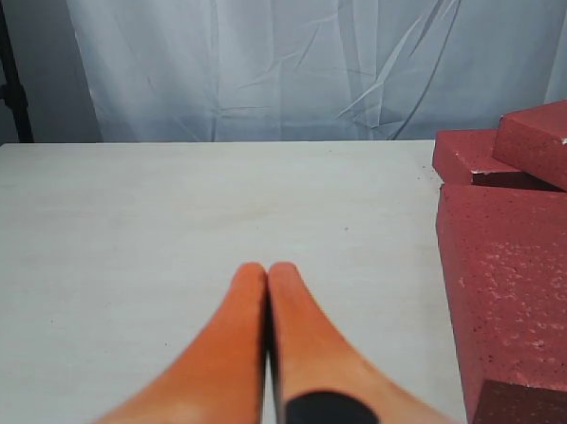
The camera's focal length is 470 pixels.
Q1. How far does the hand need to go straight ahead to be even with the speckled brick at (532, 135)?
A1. 35.2 cm

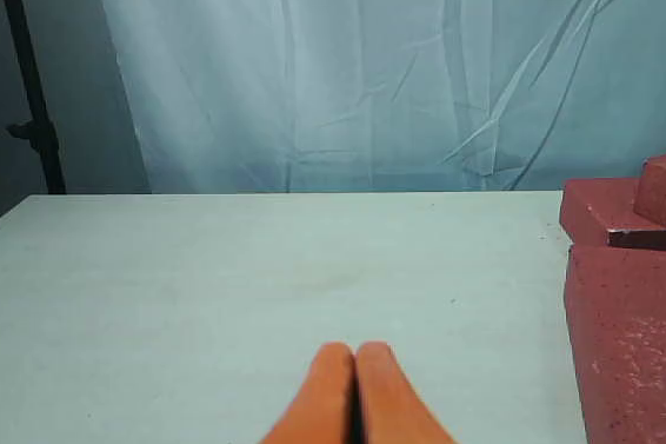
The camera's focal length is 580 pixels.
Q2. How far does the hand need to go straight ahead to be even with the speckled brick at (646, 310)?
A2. 24.2 cm

